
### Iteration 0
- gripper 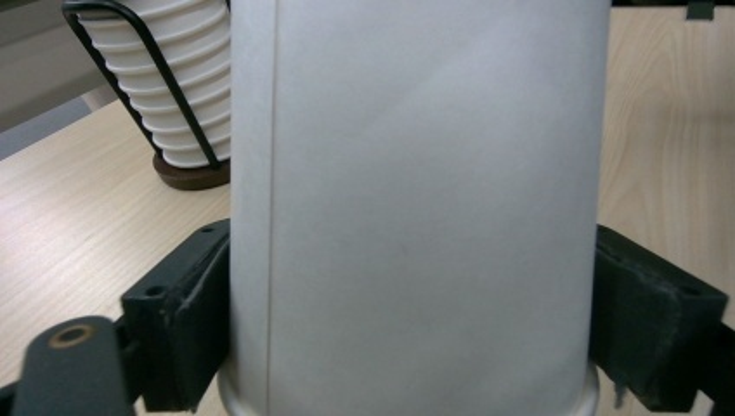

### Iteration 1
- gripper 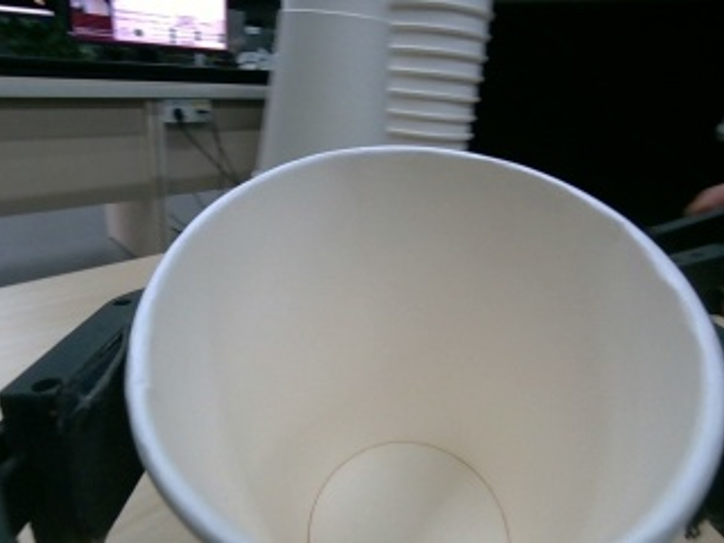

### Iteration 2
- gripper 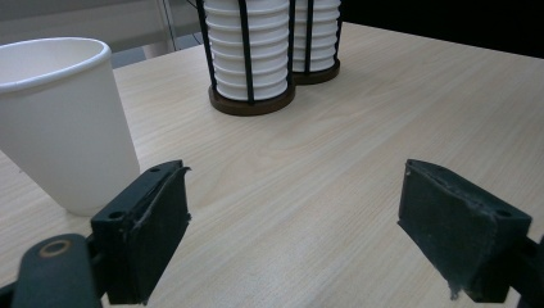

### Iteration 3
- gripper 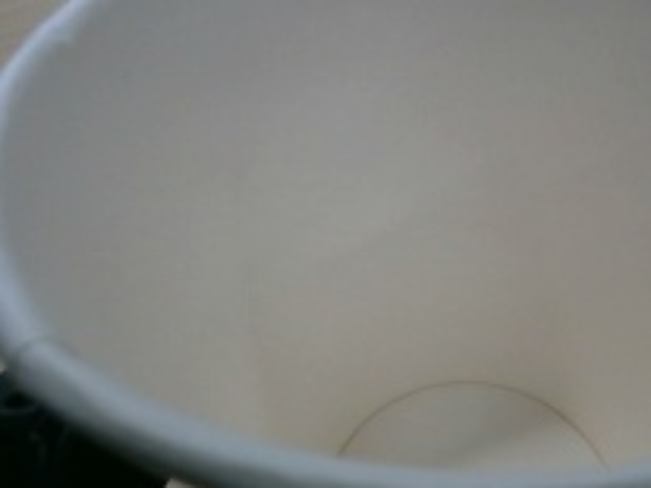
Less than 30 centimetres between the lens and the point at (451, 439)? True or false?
True.
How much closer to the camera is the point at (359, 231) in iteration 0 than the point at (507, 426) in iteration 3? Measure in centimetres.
8.3
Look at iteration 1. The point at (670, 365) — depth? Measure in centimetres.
6.8
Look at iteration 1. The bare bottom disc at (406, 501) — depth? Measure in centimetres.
13.6
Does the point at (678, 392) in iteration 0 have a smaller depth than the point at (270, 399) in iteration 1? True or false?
True.
